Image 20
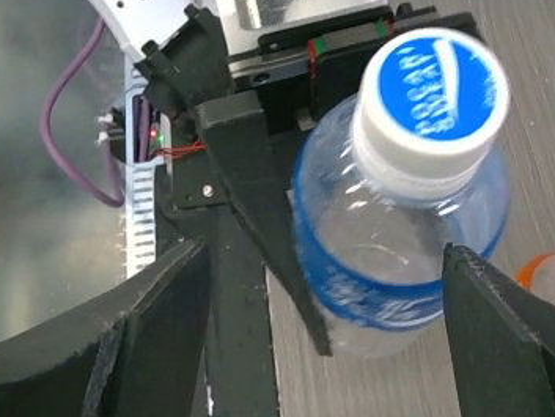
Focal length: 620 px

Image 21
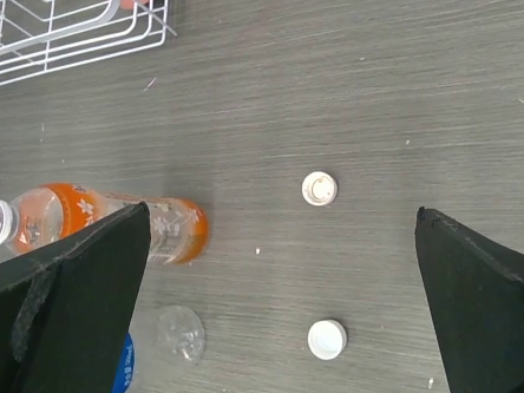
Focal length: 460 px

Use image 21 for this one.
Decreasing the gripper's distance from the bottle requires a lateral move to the left.
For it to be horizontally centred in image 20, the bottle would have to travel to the left.
